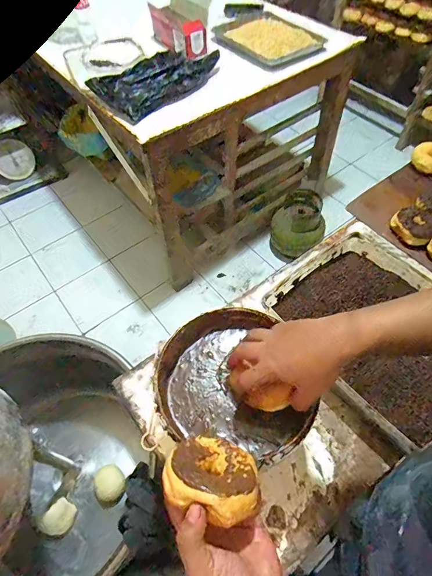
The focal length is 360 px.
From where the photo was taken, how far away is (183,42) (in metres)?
1.415

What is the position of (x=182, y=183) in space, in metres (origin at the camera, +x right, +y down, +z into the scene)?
(-0.151, -0.467, 1.624)

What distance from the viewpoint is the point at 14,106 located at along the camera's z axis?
7.193 ft

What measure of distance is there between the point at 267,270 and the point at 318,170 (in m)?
0.664

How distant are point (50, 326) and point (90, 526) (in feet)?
3.431

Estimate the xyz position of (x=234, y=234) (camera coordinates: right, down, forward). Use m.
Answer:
(0.090, -0.266, 1.800)

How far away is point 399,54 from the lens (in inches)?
88.41

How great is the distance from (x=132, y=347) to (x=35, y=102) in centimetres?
166.4

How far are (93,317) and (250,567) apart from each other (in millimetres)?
1535

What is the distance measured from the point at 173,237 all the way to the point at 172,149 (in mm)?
391

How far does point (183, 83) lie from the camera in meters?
1.243

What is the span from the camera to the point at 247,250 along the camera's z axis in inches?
71.89

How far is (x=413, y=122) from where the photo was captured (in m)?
2.299

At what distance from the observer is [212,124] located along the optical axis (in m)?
1.506

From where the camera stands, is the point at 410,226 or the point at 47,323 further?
the point at 47,323

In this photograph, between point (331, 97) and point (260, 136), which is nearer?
point (331, 97)

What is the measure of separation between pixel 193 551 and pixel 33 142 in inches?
103.10

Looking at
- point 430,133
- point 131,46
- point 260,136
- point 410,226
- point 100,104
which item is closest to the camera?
point 410,226

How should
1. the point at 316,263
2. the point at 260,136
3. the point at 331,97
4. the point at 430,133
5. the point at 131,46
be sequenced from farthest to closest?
the point at 430,133 → the point at 260,136 → the point at 331,97 → the point at 131,46 → the point at 316,263

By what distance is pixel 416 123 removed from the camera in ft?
7.526

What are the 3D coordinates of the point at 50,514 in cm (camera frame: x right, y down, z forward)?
(-40.0, 55.0, 88.3)

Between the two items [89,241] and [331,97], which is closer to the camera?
[331,97]

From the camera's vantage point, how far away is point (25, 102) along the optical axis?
7.216ft
